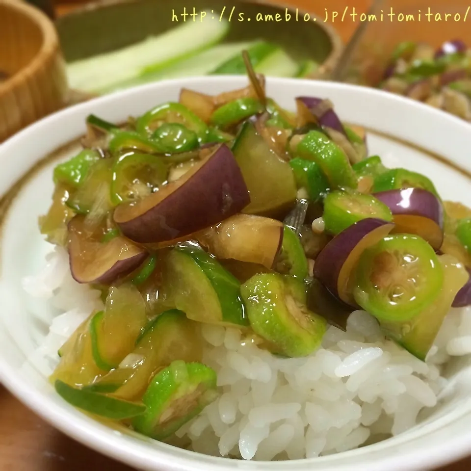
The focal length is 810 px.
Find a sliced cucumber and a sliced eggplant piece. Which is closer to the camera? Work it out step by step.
Sliced cucumber: pixel (145, 56), depth ≈ 36.5 cm
Sliced eggplant piece: pixel (187, 201), depth ≈ 18.4 cm
Depths: 18.4 < 36.5
Answer: sliced eggplant piece
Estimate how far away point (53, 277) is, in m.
0.204
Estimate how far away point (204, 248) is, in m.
0.188
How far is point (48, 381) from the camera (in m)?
0.179
